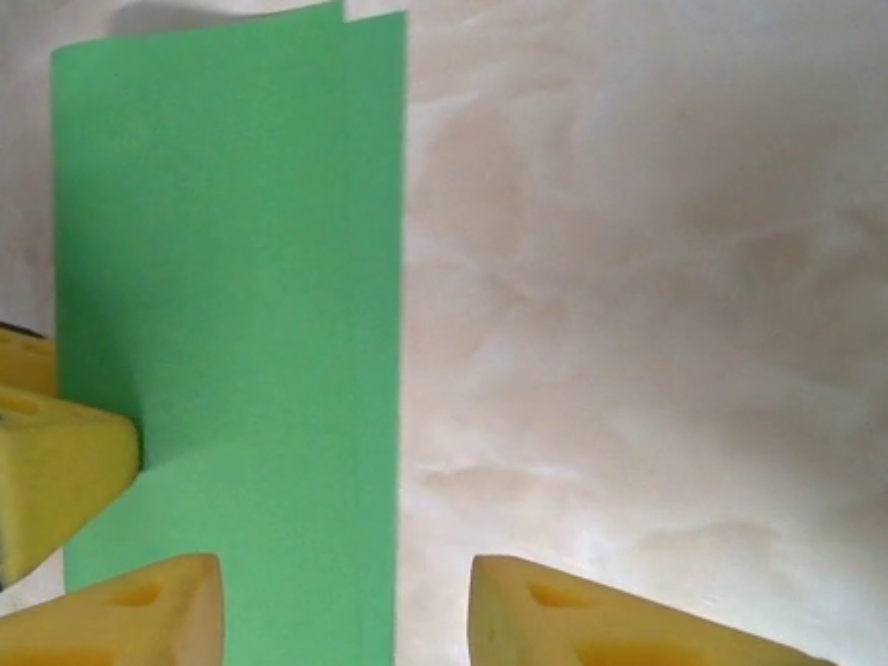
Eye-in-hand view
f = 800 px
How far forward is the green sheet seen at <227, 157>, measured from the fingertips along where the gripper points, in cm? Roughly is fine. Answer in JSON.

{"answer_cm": 10}

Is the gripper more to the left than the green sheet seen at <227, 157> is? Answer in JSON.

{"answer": false}

